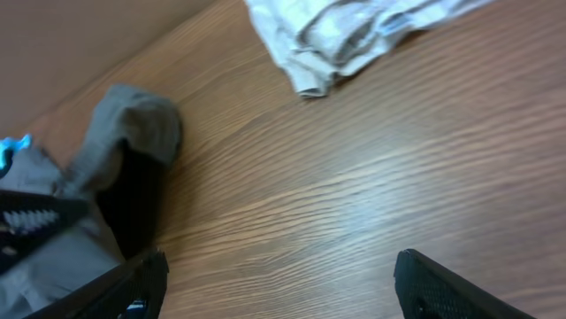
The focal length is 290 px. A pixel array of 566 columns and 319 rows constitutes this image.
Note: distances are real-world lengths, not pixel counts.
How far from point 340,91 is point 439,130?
0.426 ft

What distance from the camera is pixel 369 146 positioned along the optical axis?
351mm

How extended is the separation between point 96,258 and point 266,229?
192 millimetres

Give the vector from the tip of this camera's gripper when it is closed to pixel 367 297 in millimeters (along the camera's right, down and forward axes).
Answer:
(96, 118, 220)

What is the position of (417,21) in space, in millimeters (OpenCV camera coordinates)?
(167, -165, 346)

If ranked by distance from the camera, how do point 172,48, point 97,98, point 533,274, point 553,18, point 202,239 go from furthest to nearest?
point 97,98 > point 172,48 > point 202,239 > point 553,18 > point 533,274

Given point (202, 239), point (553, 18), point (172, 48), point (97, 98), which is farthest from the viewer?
point (97, 98)

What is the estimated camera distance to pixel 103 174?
32.6cm

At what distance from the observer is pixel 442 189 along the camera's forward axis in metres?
0.309

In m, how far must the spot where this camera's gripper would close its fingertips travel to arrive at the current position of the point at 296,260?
0.276

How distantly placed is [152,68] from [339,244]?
0.466 m

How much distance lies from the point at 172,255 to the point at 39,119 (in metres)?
0.530

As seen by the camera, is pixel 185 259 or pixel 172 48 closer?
pixel 185 259

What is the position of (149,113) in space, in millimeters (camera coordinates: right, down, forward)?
(-188, -64, 411)

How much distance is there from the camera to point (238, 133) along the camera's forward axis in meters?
0.433

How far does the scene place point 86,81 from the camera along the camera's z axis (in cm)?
62.0

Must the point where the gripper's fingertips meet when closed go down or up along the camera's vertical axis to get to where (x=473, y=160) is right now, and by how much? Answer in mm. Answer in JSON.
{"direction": "up", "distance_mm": 32}

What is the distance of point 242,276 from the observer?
37.8 cm

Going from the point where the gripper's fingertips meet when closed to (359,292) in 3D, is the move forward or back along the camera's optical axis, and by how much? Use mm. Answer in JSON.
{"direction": "forward", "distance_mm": 224}

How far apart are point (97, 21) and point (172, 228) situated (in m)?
0.389

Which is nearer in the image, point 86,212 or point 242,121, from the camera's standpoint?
point 86,212

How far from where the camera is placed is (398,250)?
1.026 ft

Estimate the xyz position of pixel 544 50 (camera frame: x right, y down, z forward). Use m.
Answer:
(0.279, -0.113, 0.301)

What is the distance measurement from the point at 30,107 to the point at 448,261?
2.773ft

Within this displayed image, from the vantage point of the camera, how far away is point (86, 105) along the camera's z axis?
1.990 ft

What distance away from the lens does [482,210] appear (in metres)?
0.291
